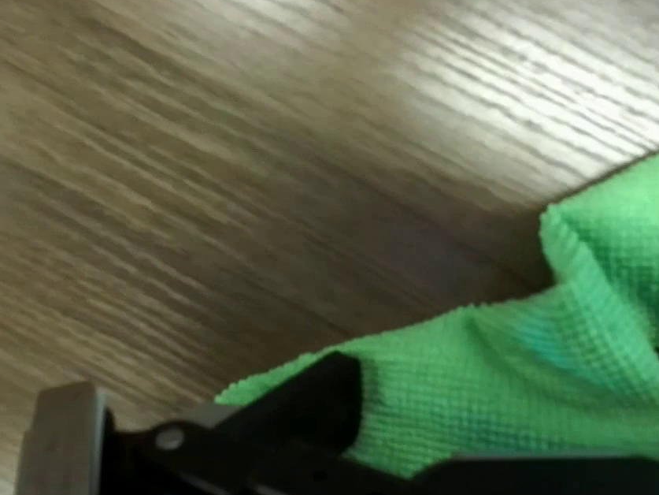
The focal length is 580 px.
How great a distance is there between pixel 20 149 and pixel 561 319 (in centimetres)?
13.9

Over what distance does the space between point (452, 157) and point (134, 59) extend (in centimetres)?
8.3

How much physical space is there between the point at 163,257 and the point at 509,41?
0.10 meters

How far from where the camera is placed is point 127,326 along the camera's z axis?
155 mm

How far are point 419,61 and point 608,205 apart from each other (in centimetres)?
5.7

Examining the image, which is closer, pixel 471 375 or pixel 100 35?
pixel 471 375

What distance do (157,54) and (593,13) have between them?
0.354 feet

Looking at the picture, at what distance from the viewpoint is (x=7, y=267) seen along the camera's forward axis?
0.16m

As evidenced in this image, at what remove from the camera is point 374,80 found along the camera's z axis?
0.14 meters

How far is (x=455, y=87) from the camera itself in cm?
14.2

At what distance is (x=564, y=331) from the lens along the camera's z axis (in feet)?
0.40

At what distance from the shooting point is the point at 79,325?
0.512ft

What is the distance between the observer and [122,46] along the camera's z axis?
0.15 meters

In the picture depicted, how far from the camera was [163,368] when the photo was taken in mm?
155

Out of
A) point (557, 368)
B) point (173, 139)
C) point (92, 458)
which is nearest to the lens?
point (92, 458)

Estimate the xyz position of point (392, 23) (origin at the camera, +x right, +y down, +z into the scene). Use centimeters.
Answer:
(1.6, -5.5, 14.2)

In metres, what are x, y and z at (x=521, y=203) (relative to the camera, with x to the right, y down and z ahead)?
(0.048, -0.011, 0.142)

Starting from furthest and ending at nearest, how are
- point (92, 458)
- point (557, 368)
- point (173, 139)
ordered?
point (173, 139) → point (557, 368) → point (92, 458)

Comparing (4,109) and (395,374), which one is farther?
(4,109)

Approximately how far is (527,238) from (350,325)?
51 millimetres

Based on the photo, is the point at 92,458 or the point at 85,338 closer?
the point at 92,458

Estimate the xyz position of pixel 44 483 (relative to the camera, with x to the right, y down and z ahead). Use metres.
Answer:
(-0.041, 0.034, 0.087)

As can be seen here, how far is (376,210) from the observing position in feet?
0.48
